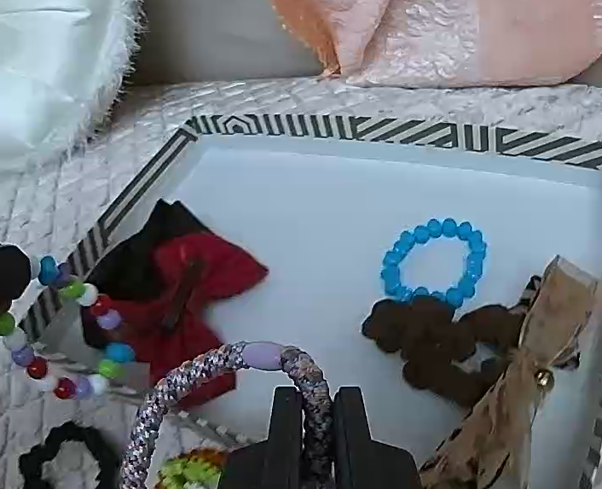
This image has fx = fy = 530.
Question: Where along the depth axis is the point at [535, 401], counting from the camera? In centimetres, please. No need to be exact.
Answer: The depth is 19 centimetres.

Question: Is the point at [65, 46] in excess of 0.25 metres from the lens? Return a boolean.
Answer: True

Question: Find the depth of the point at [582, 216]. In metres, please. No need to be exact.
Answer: Somewhere near 0.28 metres.

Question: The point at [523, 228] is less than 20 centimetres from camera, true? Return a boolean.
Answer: False

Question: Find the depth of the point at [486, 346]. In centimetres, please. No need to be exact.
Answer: That's 24 centimetres.

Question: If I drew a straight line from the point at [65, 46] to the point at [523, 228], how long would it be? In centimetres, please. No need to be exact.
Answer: Estimated: 44 centimetres.

